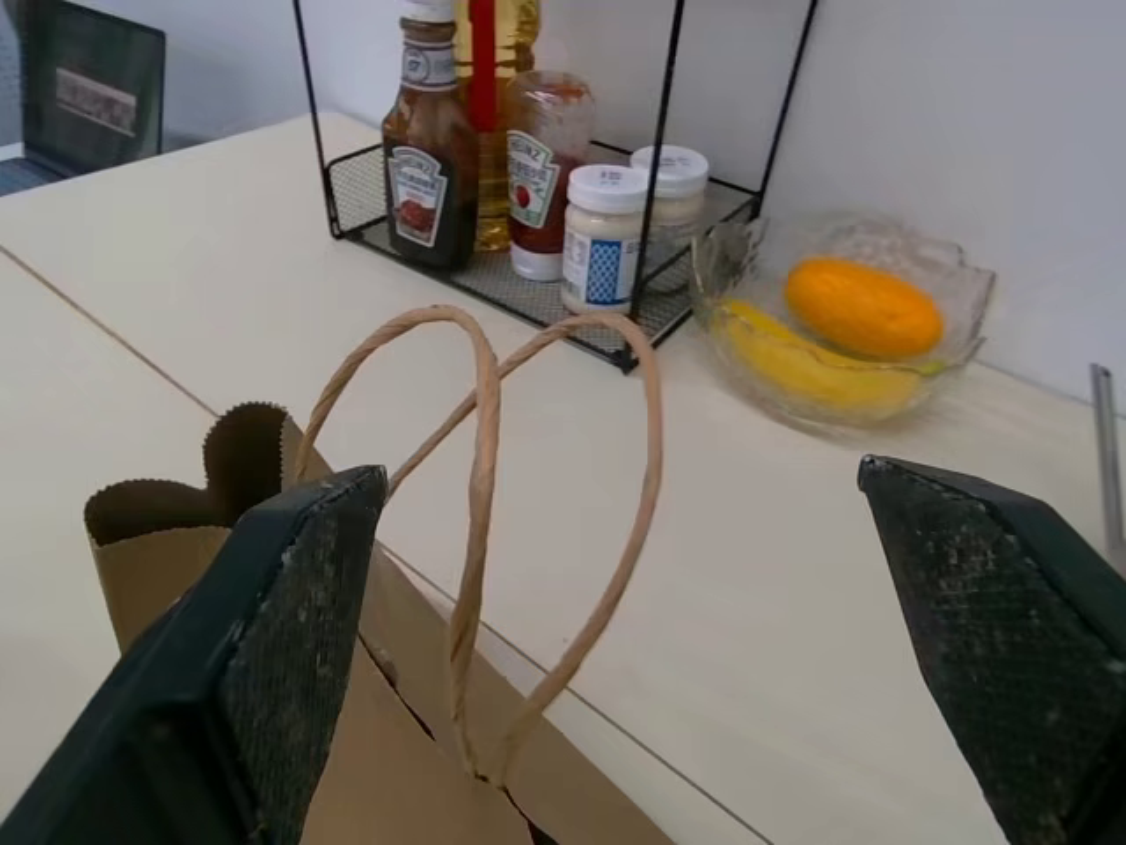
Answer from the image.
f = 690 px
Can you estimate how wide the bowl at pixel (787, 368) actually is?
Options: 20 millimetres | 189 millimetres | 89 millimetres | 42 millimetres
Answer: 189 millimetres
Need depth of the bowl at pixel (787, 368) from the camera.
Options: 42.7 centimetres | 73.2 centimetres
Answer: 42.7 centimetres
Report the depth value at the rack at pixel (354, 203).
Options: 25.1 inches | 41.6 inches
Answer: 25.1 inches
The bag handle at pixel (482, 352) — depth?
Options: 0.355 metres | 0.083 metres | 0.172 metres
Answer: 0.172 metres
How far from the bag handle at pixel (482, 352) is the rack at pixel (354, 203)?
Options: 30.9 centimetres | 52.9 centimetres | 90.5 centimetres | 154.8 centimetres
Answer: 52.9 centimetres
